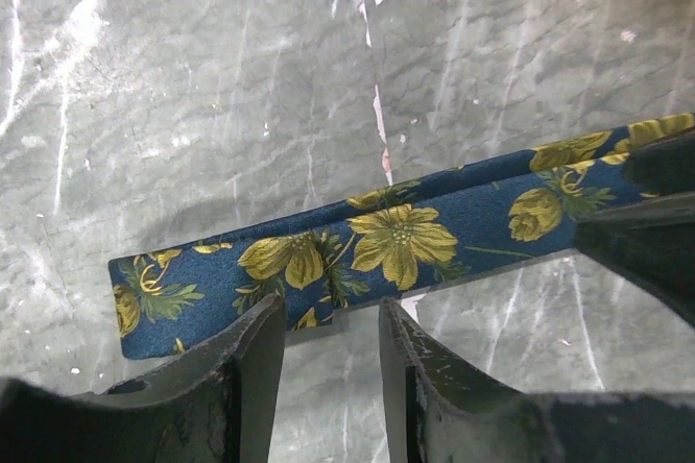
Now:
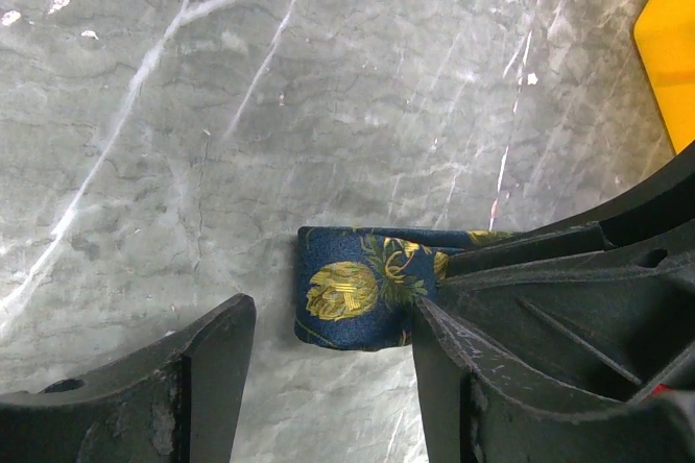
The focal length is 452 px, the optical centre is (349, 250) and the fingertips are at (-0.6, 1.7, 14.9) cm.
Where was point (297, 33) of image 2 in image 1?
[79, 107]
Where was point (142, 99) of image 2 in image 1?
out of view
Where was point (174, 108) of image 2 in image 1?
[11, 209]
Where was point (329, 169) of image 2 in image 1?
[155, 202]
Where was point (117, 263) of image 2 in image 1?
[17, 329]
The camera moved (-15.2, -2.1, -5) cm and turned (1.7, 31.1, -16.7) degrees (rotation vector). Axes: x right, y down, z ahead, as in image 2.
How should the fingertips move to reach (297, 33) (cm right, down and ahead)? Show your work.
Same point in image 1: (79, 107)
Lens distortion: small
Without the rotation = (79, 107) rotated by (-1.7, -31.1, 16.7) degrees = (-355, -149)
Parallax in x = -355 − 297 = -652 px
Pixels from centre = -355 − 349 = -704 px
Depth = (focal length × move right − pixels from centre × move ahead) / parallax = (452 × (-15.2) − (-704) × (-5)) / (-652) = (-6870.4 − 3520) / (-652) = -10390.4 / (-652) = 15.9 cm
Right of the camera = (x − centre x) × depth / focal length = (297 − 349) × 15.9 / 452 = -1.8 cm
Down from the camera = (y − centre y) × depth / focal length = (33 − 250) × 15.9 / 452 = -7.6 cm
From the fingertips = (right, down, depth) − fingertips = (-1.8, -7.6, 15.9) − (-0.6, 1.7, 14.9) = (-1.2, -9.3, 1.0) cm
Between the fingers? no
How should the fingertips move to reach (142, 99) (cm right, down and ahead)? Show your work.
Same point in image 1: out of view, so can't triangulate
Depth ≈ 13.4 cm
Right of the camera = (x − centre x) × depth / focal length = (142 − 349) × 13.4 / 452 = -6.1 cm
Down from the camera = (y − centre y) × depth / focal length = (99 − 250) × 13.4 / 452 = -4.5 cm
From the fingertips = (right, down, depth) − fingertips = (-6.1, -4.5, 13.4) − (-0.6, 1.7, 14.9) = (-5.5, -6.2, -1.5) cm
Between the fingers? no
